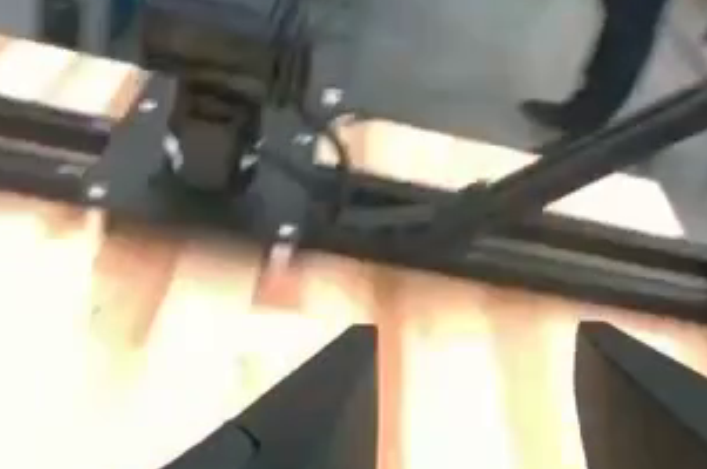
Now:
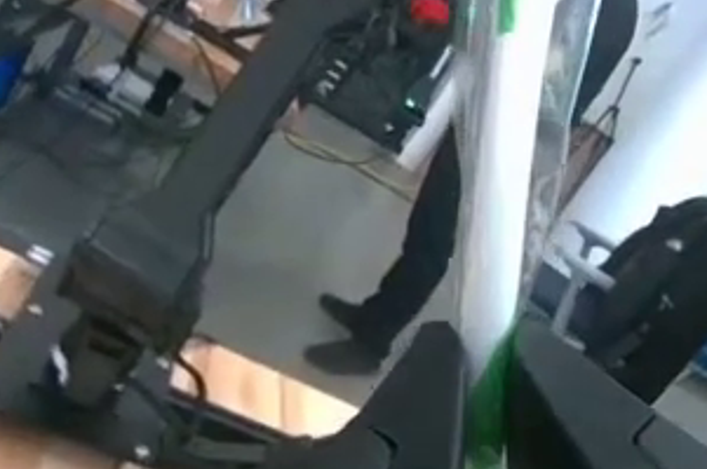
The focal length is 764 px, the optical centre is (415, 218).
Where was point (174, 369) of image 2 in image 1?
[318, 143]
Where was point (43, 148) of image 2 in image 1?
hidden
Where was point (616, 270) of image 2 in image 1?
out of view
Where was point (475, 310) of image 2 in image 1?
moved
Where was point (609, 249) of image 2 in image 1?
out of view
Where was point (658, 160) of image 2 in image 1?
out of view
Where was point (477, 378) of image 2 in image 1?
on the gripper
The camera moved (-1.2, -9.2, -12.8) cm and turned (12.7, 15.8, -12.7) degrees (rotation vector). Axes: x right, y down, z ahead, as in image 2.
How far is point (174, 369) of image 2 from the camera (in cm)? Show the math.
Same point in image 1: (318, 143)
Lens distortion: small
With the camera's turn undone = (318, 143) rotated by (-12.7, -15.8, 12.7) degrees = (93, 268)
Parallax in y = 268 - 369 = -101 px
Pixels from centre = 268 - 218 = 50 px
Depth = (focal length × move down - pixels from centre × move ahead) / parallax = (764 × (-9.2) - 50 × (-12.8)) / (-101) = (-7028.8 - (-640)) / (-101) = -6388.8 / (-101) = 63.3 cm
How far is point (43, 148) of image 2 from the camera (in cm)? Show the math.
Same point in image 1: hidden, so can't triangulate
Depth ≈ 235.5 cm
